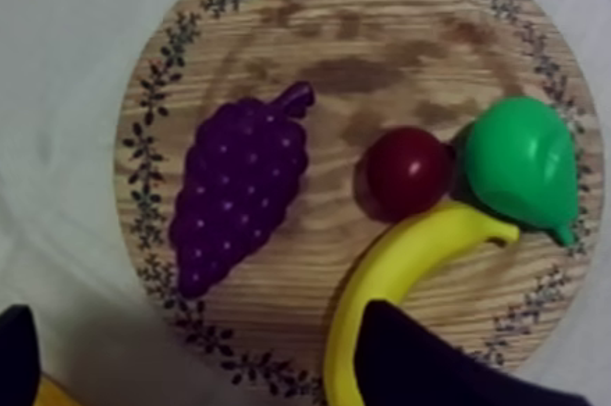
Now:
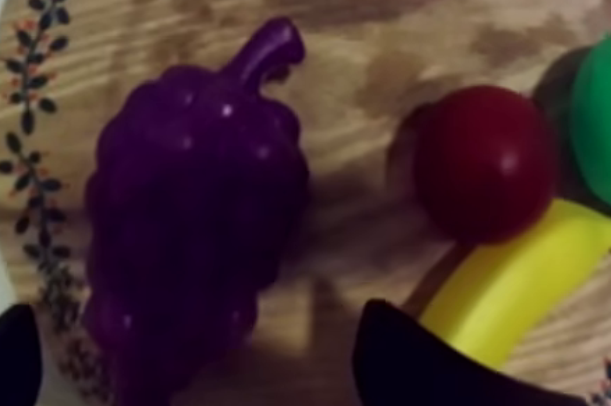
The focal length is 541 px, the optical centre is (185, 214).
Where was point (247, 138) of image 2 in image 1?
[278, 134]
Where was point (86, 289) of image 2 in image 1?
[168, 221]
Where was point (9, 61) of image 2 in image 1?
[142, 81]
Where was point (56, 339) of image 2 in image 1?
[139, 252]
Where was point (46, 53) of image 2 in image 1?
[167, 81]
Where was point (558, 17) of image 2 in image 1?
[473, 99]
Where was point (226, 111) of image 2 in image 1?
[269, 119]
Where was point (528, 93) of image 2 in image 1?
[447, 142]
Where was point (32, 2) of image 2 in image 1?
[163, 50]
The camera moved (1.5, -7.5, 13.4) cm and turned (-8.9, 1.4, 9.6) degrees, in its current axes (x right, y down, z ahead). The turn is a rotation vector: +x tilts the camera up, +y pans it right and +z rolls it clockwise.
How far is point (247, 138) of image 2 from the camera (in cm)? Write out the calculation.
Match in image 1: (278, 134)
Lens distortion: small
Without the rotation = (278, 134) rotated by (8.9, -1.4, -9.6) degrees = (245, 32)
Shift in y = 32 − 138 = -106 px
Pixels from centre = 32 − 214 = -182 px
Depth = (focal length × move down − pixels from centre × move ahead) / shift = (541 × (-7.5) − (-182) × 13.4) / (-106) = (-4057.5 − (-2438.8)) / (-106) = -1618.7 / (-106) = 15.3 cm
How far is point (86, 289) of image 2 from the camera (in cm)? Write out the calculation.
Match in image 1: (168, 221)
Lens distortion: small
Without the rotation = (168, 221) rotated by (8.9, -1.4, -9.6) degrees = (149, 141)
Shift in y = 141 − 289 = -148 px
Pixels from centre = 141 − 214 = -73 px
Depth = (focal length × move down − pixels from centre × move ahead) / shift = (541 × (-7.5) − (-73) × 13.4) / (-148) = (-4057.5 − (-978.2)) / (-148) = -3079.3 / (-148) = 20.8 cm
